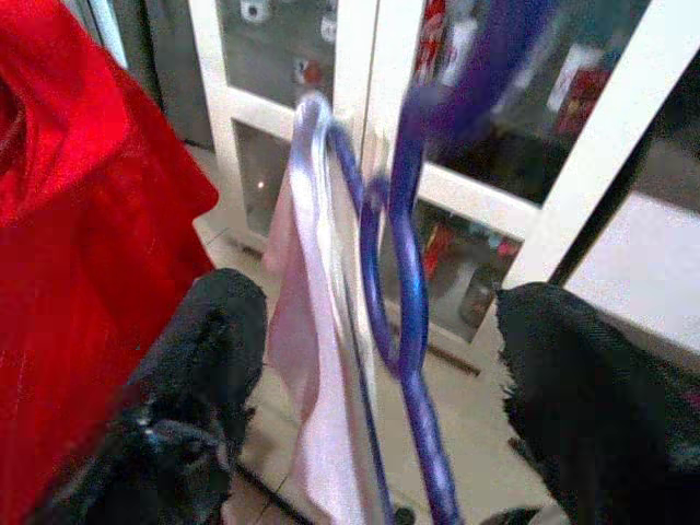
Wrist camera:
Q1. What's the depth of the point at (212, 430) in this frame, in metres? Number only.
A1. 0.070

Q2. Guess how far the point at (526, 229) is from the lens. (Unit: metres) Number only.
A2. 0.670

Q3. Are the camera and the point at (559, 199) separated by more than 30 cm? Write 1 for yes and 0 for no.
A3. 1

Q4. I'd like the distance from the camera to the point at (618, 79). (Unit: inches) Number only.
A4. 19.0

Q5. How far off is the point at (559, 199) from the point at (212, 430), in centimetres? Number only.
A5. 62.9

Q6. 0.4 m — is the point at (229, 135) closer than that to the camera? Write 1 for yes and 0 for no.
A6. 0

